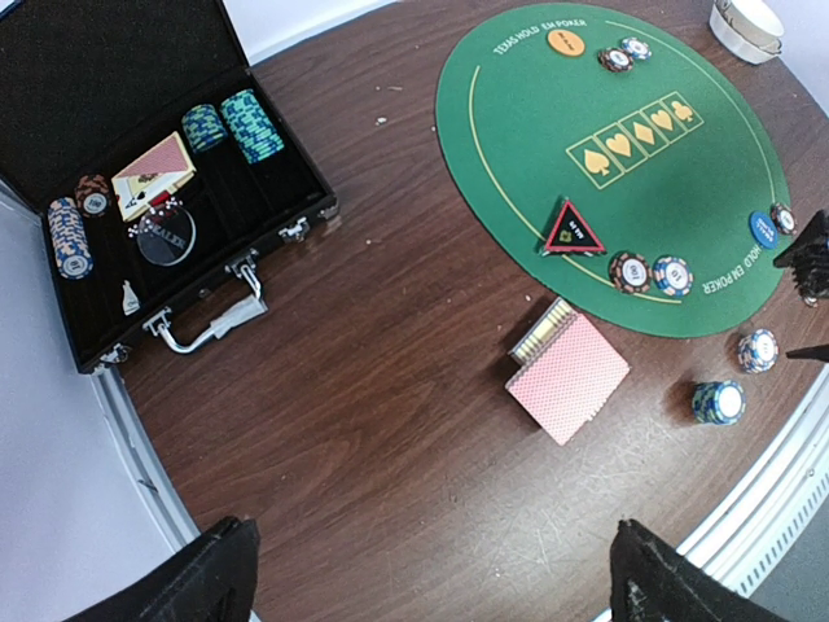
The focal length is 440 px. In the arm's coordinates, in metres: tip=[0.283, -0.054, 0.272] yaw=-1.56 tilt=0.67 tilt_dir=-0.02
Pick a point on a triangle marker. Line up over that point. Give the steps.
Triangle marker: at (571, 236)
Spot straight below the gripper: (422, 466)
Offset right in the picture ≈ 0.138 m
Offset up in the picture ≈ 0.205 m
Picture right, in the arm's axes = (cos(yaw), sin(yaw)) = (cos(-1.56), sin(-1.56)) = (0.011, -1.000)
Picture up, in the arm's axes = (-sin(yaw), cos(yaw)) = (1.000, 0.011)
Move = offset right · picture right + offset up · picture up = 0.138 · (0.011, -1.000) + 0.205 · (1.000, 0.011) = (0.207, -0.136) m
Goal = tip + move = (0.283, -0.054) + (0.207, -0.136) = (0.490, -0.190) m
Length of the move = √(0.207² + (-0.136)²) = 0.248 m
Lined up before the move (within 0.02 m)? 0.248 ≥ 0.02, so no
